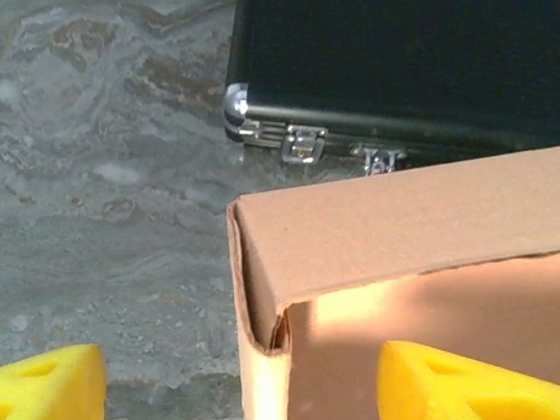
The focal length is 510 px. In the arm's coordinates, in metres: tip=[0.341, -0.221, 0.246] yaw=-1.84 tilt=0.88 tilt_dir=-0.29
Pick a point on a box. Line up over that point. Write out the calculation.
Box: pixel (506, 224)
Where the gripper would land: (238, 372)
Gap right in the image ≈ 0.048 m
Gap up in the image ≈ 0.025 m
Image right, in the arm's axes = (cos(yaw), sin(yaw)) = (cos(-1.84), sin(-1.84)) = (-0.266, -0.964)
Image up, in the arm's axes = (-sin(yaw), cos(yaw)) = (0.964, -0.266)
Move = gap right * image right + gap up * image up = 0.048 * (-0.266, -0.964) + 0.025 * (0.964, -0.266) = (0.011, -0.053) m
Target = tip + move = (0.341, -0.221) + (0.011, -0.053) = (0.352, -0.274) m
Length of the move = sqrt(0.011^2 + (-0.053)^2) = 0.054 m
Lined up already (within 0.02 m)? 0.054 >= 0.02, so no
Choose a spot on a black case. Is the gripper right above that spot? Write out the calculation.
Black case: pixel (420, 26)
Where the gripper would land: (238, 372)
Gap right in the image ≈ 0.118 m
Gap up in the image ≈ 0.217 m
Image right, in the arm's axes = (cos(yaw), sin(yaw)) = (cos(-1.84), sin(-1.84)) = (-0.266, -0.964)
Image up, in the arm's axes = (-sin(yaw), cos(yaw)) = (0.964, -0.266)
Move = gap right * image right + gap up * image up = 0.118 * (-0.266, -0.964) + 0.217 * (0.964, -0.266) = (0.178, -0.171) m
Target = tip + move = (0.341, -0.221) + (0.178, -0.171) = (0.519, -0.392) m
Length of the move = sqrt(0.178^2 + (-0.171)^2) = 0.247 m
Lined up (within 0.02 m)? 0.247 >= 0.02, so no
